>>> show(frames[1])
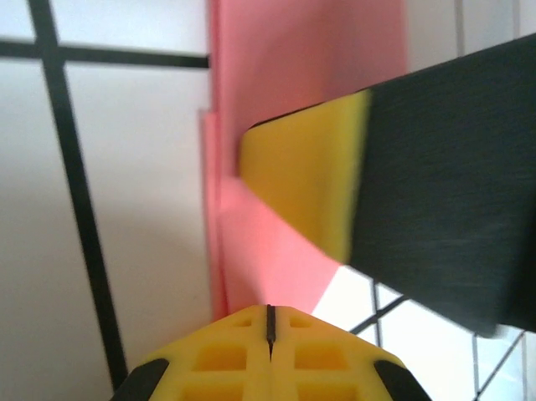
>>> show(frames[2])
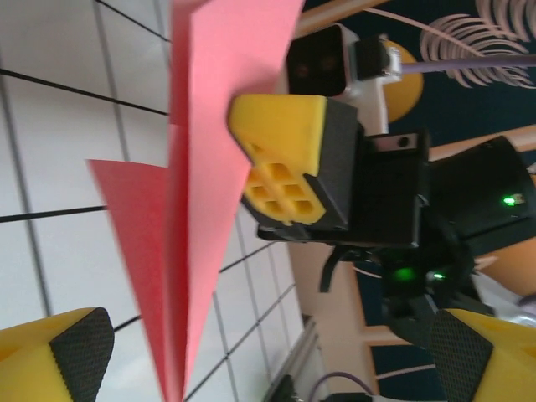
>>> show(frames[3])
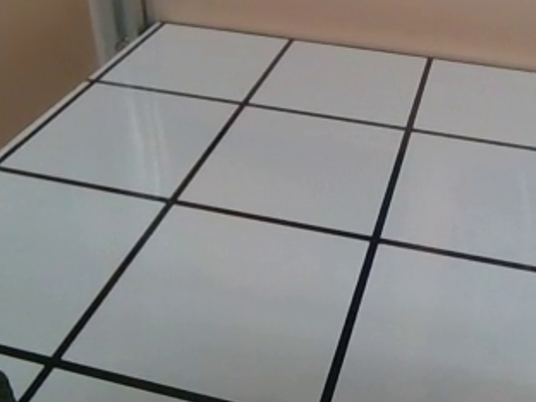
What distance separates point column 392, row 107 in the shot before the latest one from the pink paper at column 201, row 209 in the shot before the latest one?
~65.8 centimetres
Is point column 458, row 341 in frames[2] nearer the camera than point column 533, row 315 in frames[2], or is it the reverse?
Closer: point column 458, row 341 in frames[2]
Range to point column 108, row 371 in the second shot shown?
About 25.5 centimetres from the camera.
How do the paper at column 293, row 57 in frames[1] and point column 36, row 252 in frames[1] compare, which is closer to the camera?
Point column 36, row 252 in frames[1], by the look of it.
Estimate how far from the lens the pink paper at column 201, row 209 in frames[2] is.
11.4 centimetres or so.
